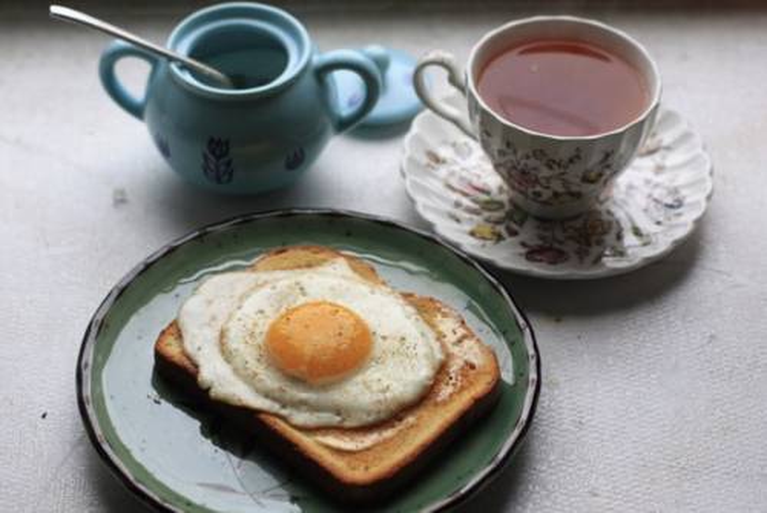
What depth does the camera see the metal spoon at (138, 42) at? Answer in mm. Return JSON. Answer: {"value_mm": 671}
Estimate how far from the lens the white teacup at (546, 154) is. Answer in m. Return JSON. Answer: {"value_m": 0.661}
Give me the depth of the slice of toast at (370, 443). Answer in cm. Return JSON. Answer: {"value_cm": 58.7}
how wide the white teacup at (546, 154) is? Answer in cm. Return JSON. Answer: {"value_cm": 8.6}
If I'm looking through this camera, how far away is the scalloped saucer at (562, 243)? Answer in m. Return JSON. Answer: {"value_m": 0.689}
